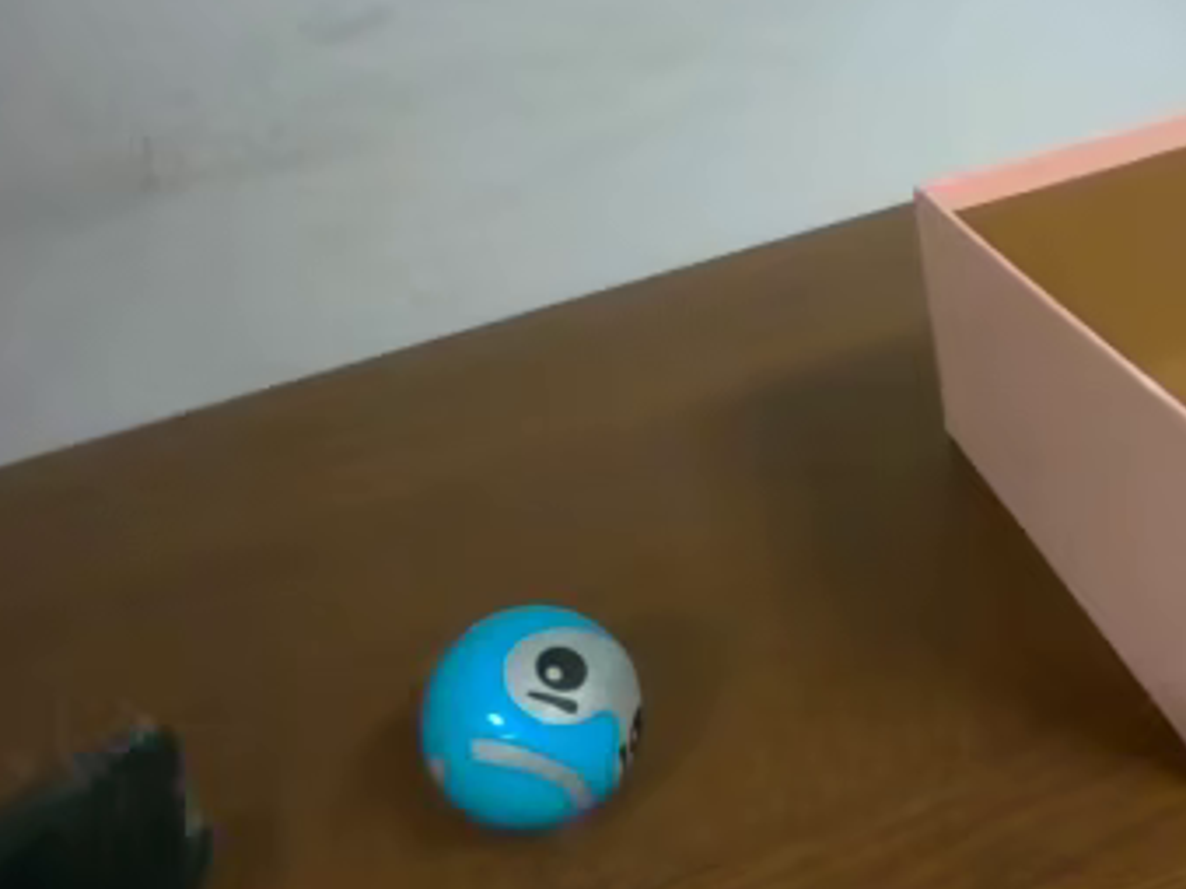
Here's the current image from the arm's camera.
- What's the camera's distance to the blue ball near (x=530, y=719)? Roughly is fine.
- 29 centimetres.
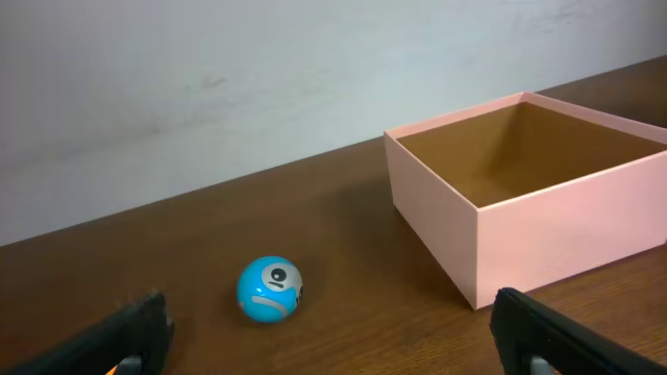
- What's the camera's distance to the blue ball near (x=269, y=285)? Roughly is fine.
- 29 centimetres.
